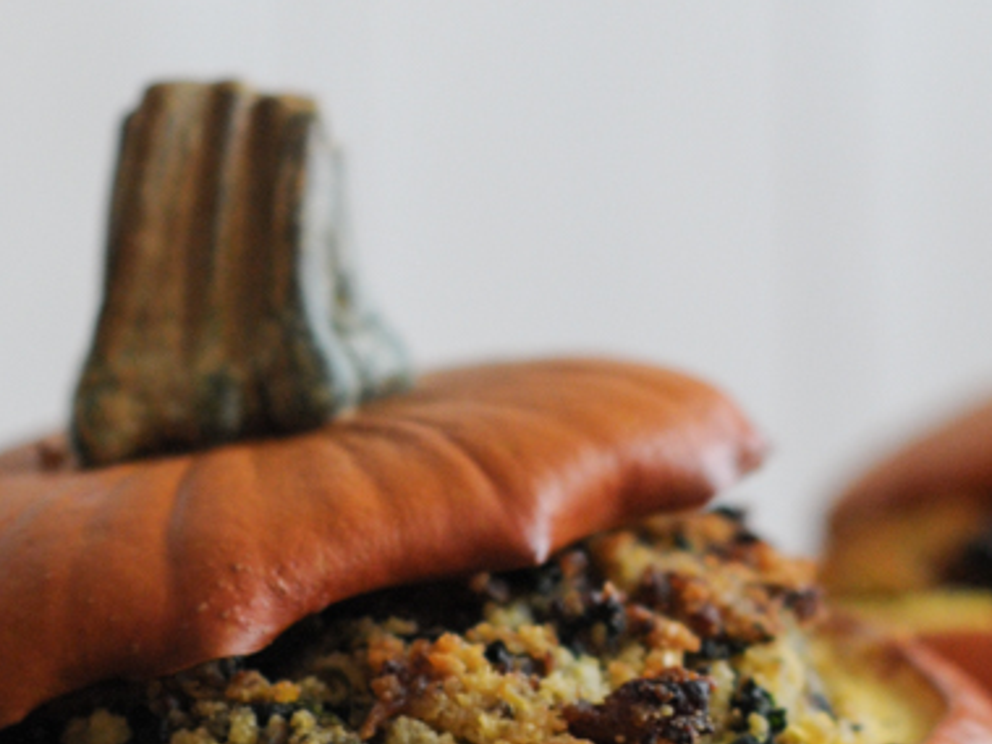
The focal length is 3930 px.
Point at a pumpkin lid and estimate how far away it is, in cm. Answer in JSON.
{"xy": [174, 509], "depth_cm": 45.1}
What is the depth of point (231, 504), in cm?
44.8
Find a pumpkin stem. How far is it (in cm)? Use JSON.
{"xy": [226, 281], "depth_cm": 49.7}
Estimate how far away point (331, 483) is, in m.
0.452
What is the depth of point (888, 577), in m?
0.645
